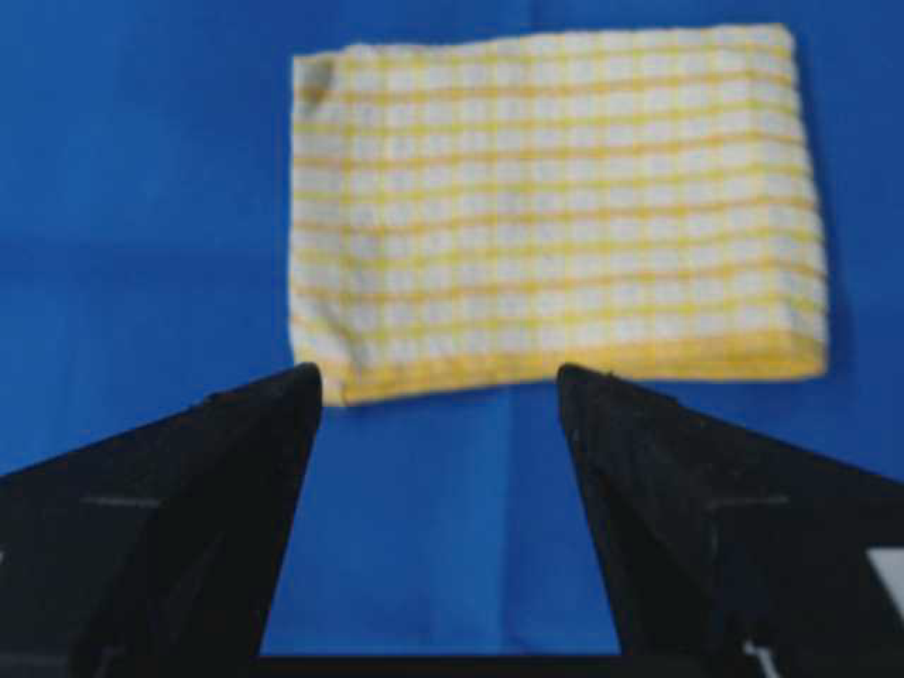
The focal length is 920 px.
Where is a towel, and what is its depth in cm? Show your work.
Location: (558, 197)
Endpoints: (290, 228), (816, 196)
Span in pixels = sqrt((816 - 290)^2 + (228 - 196)^2) = 527 px
Real span ≈ 18.1 cm
Distance from the camera = focal length * real span / span in pixels = 920 * 18.1 / 527 = 31.6 cm
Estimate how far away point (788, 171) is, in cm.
31.4
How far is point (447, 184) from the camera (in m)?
0.327
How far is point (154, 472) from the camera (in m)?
0.096
